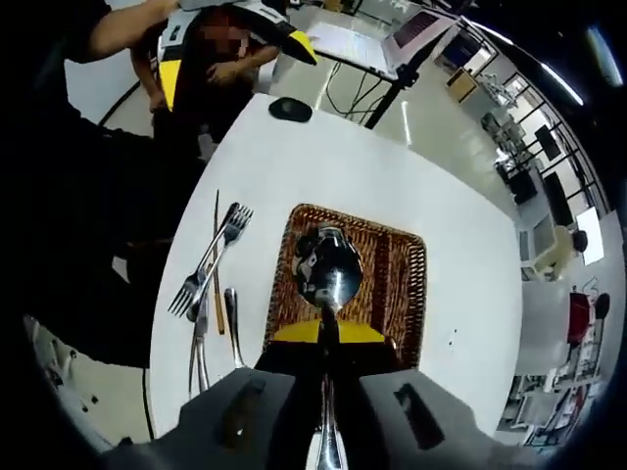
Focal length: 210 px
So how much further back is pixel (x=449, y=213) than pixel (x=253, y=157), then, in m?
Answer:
Just about 0.132m.
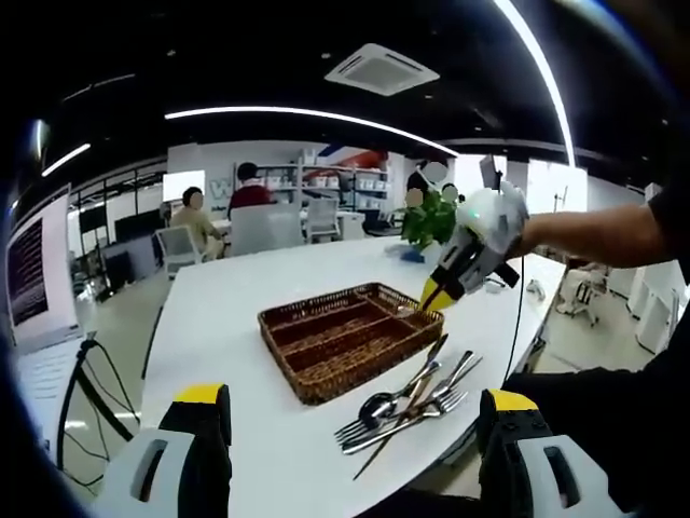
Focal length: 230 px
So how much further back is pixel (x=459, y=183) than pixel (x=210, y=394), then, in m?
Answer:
Just about 4.698m.
